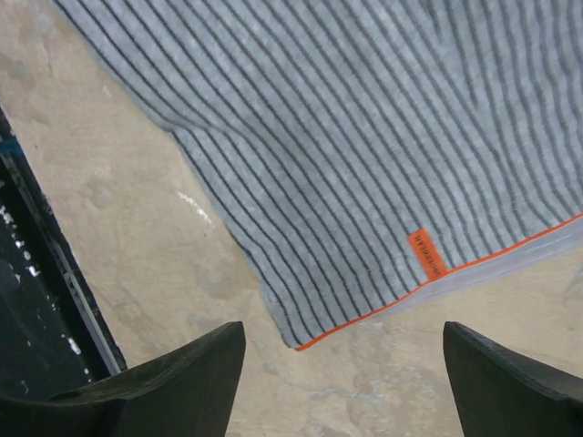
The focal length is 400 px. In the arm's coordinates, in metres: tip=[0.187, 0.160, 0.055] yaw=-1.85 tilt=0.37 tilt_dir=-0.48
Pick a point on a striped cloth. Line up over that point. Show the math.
Striped cloth: pixel (375, 120)
Spot straight below the gripper: (335, 260)
Offset right in the picture ≈ 0.017 m
Offset up in the picture ≈ 0.066 m
Picture right, in the arm's axes = (cos(yaw), sin(yaw)) = (cos(-1.85), sin(-1.85)) = (-0.276, -0.961)
Picture up, in the arm's axes = (-sin(yaw), cos(yaw)) = (0.961, -0.276)
Move = offset right × picture right + offset up × picture up = 0.017 × (-0.276, -0.961) + 0.066 × (0.961, -0.276) = (0.059, -0.035) m
Goal = tip + move = (0.187, 0.160) + (0.059, -0.035) = (0.246, 0.125) m
Distance to move = √(0.059² + (-0.035)²) = 0.069 m
Lined up already (within 0.02 m)? 0.069 ≥ 0.02, so no
